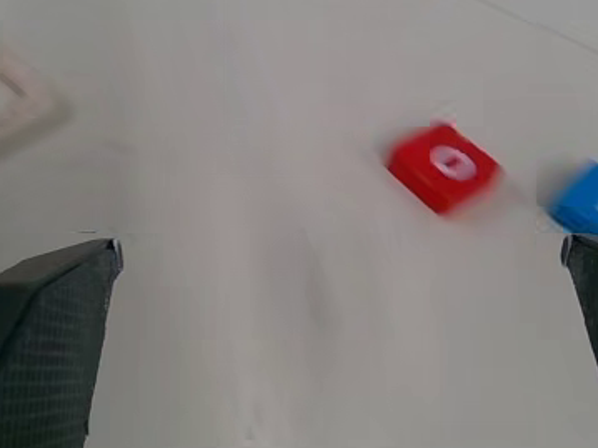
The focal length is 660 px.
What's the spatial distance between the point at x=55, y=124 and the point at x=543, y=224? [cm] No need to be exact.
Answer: 18
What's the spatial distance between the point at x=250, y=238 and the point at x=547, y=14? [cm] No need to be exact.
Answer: 21
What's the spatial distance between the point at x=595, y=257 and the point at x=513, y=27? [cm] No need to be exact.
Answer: 25
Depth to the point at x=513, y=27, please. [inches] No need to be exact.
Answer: 12
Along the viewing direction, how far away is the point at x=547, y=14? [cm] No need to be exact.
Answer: 32
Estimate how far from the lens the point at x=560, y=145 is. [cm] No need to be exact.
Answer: 25
